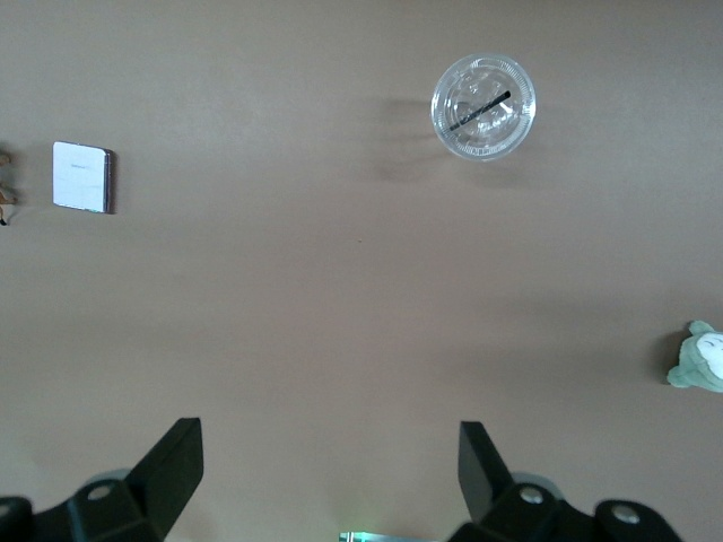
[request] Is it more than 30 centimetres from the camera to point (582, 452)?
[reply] yes
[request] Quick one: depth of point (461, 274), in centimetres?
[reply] Close to 59.5 centimetres.
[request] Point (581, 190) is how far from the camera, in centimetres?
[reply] Its depth is about 56.1 centimetres.
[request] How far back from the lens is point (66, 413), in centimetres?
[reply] 68.3 centimetres, roughly.
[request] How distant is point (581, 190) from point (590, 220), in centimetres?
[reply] I'd say 4.2 centimetres.
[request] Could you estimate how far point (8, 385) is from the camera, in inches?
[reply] Roughly 26.7 inches from the viewpoint.
